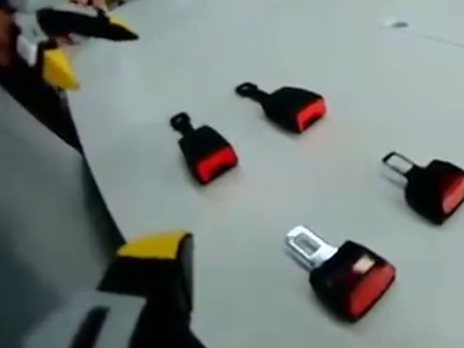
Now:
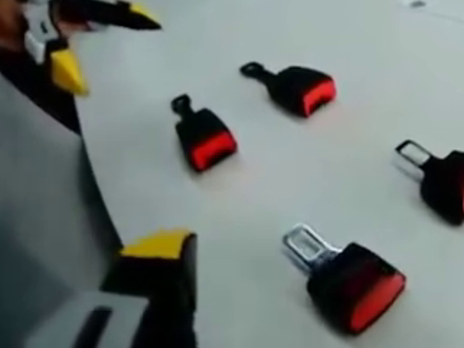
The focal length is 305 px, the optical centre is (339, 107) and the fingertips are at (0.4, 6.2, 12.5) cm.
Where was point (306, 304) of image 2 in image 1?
[307, 296]
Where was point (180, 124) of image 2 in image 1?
[183, 140]
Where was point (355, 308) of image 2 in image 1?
[352, 298]
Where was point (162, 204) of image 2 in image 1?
[169, 214]
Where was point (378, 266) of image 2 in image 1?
[371, 260]
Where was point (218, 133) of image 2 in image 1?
[220, 148]
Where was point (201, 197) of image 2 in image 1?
[206, 207]
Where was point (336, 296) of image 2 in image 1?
[334, 288]
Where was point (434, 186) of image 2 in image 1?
[417, 191]
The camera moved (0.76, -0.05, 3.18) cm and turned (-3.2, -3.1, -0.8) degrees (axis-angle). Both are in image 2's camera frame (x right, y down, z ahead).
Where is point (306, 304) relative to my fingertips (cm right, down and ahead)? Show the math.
Match in image 1: (307, 296)
Lens distortion: significant, but it mostly cancels in the depth
Without the rotation = (307, 296) rotated by (3.2, 3.1, 0.8) degrees = (322, 272)
Parallax in y = 272 − 304 = -32 px
Pixels from centre = 272 − 107 = 165 px
Depth = (focal length × move down − pixels from centre × move ahead) / parallax = (305 × (-0.05) − 165 × 3.18) / (-32) = (-15.25 − 524.7) / (-32) = -539.95 / (-32) = 16.9 cm
Right of the camera ≈ -2.2 cm
Down from the camera ≈ 12.9 cm
Offset = (right, down, depth) − fingertips = (-2.2, 12.9, 16.9) − (0.4, 6.2, 12.5) = (-2.6, 6.7, 4.4) cm
Is that point where the fingertips would close? no
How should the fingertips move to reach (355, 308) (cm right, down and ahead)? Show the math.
Match in image 1: (352, 298)
Lens distortion: too large to triangulate
Depth by eye ≈ 14.3 cm
Right of the camera ≈ 0.9 cm
Down from the camera ≈ 11.2 cm
Offset = (right, down, depth) − fingertips = (0.9, 11.2, 14.3) − (0.4, 6.2, 12.5) = (0.5, 5.0, 1.8) cm
Is that point where the fingertips would close? no
